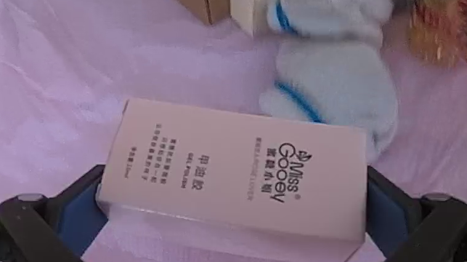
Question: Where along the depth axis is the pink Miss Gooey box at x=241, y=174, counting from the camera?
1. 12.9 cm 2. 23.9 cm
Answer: 1. 12.9 cm

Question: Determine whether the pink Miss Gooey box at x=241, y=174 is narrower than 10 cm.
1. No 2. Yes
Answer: 2. Yes

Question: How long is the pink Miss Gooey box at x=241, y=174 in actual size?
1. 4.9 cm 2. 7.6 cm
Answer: 2. 7.6 cm

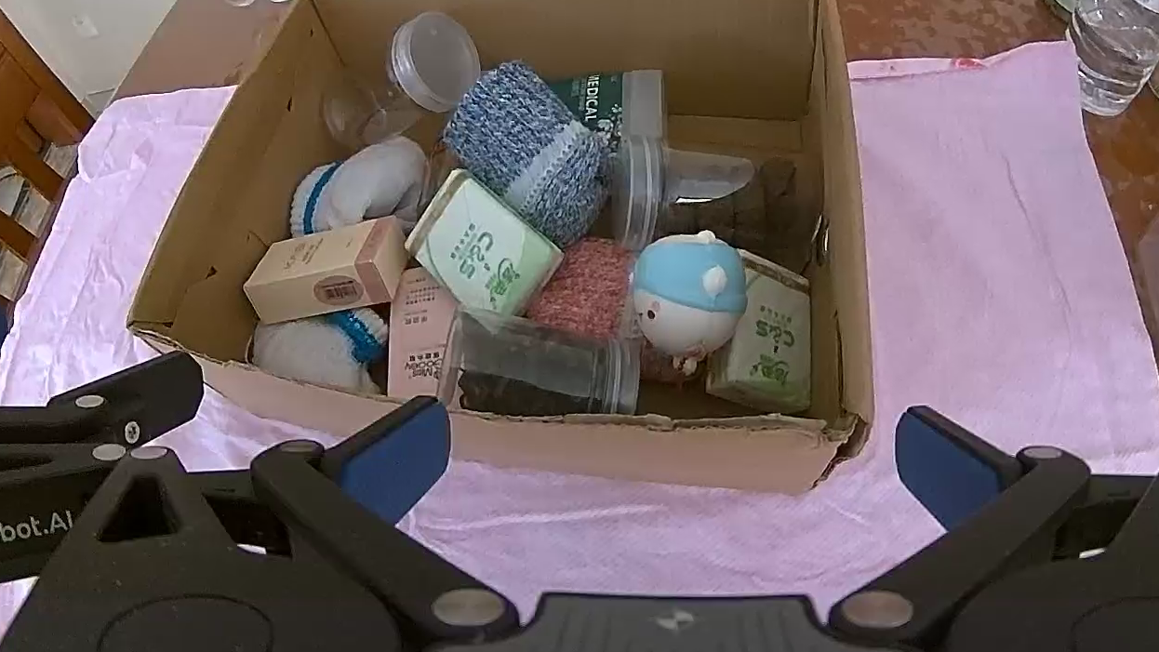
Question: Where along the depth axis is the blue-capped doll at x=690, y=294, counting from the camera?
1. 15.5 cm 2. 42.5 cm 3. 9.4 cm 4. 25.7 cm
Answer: 4. 25.7 cm

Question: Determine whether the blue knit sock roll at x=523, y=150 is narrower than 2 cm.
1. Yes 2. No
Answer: 2. No

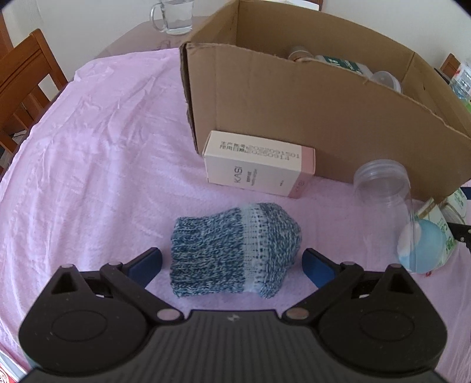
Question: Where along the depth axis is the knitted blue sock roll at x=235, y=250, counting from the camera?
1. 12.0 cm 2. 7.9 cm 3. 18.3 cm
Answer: 1. 12.0 cm

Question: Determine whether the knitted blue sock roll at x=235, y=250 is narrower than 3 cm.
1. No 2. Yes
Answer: 1. No

